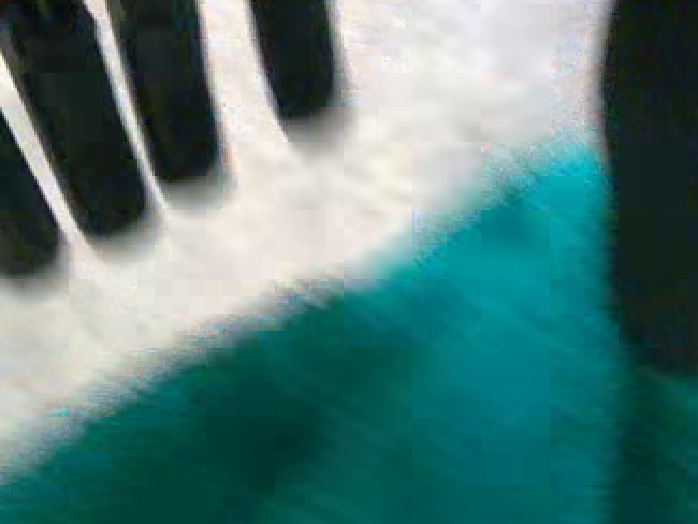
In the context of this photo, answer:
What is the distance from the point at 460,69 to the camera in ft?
2.676

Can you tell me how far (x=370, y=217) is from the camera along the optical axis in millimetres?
758

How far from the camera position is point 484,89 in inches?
32.69

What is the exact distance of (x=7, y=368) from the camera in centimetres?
55.0
